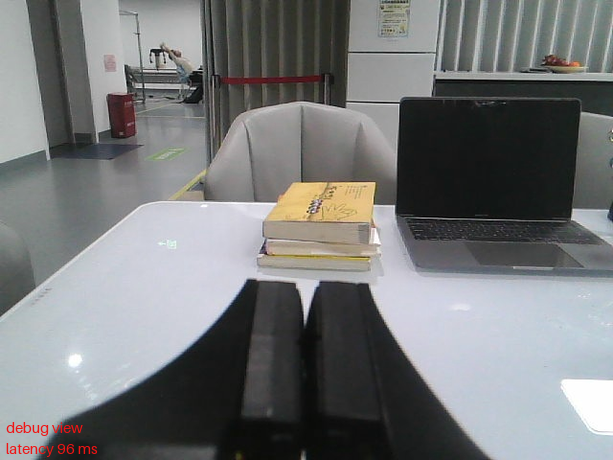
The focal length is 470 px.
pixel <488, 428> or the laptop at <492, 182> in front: pixel <488, 428>
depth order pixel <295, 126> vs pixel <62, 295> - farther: pixel <295, 126>
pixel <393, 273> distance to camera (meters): 0.624
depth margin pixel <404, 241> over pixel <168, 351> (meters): 0.262
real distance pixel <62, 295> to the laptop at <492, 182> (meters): 0.674
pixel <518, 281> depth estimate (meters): 0.605
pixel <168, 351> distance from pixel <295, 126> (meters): 0.818
